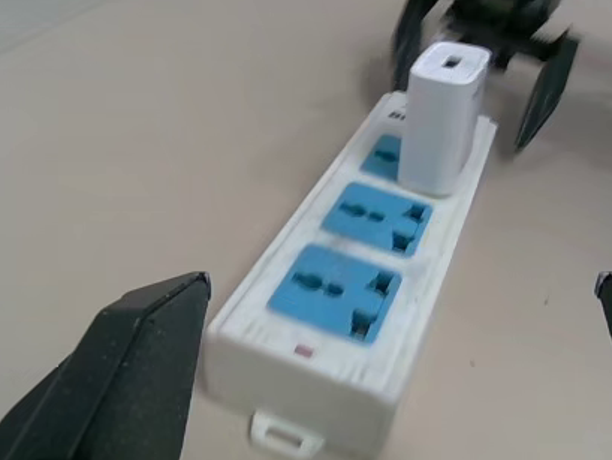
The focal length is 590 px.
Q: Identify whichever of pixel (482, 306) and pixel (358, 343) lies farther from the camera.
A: Pixel (482, 306)
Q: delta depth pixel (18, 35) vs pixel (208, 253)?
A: 0.130 m
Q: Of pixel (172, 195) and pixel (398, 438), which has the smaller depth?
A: Pixel (398, 438)
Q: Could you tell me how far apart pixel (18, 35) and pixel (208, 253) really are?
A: 0.219 m
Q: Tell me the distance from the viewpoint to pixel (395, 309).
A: 0.177 m
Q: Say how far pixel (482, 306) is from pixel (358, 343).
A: 0.067 m
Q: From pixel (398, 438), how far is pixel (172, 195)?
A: 0.136 m
